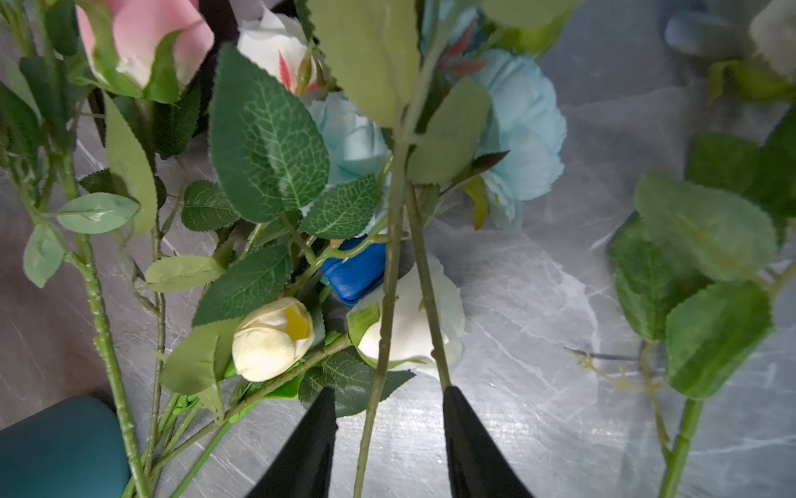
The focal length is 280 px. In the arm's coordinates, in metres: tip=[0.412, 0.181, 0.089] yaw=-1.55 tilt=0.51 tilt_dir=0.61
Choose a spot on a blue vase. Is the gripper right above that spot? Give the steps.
Blue vase: pixel (62, 450)
Spot straight below the gripper: (409, 364)
Gap right in the picture ~ -0.268 m
Gap up in the picture ~ -0.103 m
Picture right, in the arm's axes = (cos(yaw), sin(yaw)) = (cos(-1.55), sin(-1.55)) = (0.021, -1.000)
Picture up, in the arm's axes = (-sin(yaw), cos(yaw)) = (1.000, 0.021)
Move = gap right * picture right + gap up * picture up = -0.268 * (0.021, -1.000) + (-0.103) * (1.000, 0.021) = (-0.109, 0.266) m
Target = tip + move = (0.412, 0.181) + (-0.109, 0.266) = (0.303, 0.447) m
Distance to move = sqrt((-0.109)**2 + 0.266**2) = 0.287 m
Lined up (within 0.02 m)? 0.287 >= 0.02, so no
